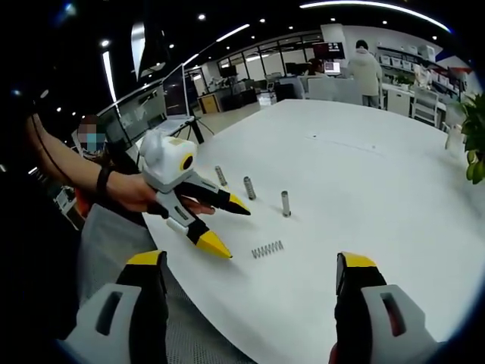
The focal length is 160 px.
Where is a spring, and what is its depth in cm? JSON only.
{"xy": [271, 248], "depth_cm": 25.7}
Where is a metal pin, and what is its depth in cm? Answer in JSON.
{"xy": [248, 185], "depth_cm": 33.6}
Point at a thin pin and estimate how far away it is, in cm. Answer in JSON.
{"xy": [223, 181], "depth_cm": 42.0}
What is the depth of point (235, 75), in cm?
417.3
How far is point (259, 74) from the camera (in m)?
4.880
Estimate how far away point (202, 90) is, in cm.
509.0
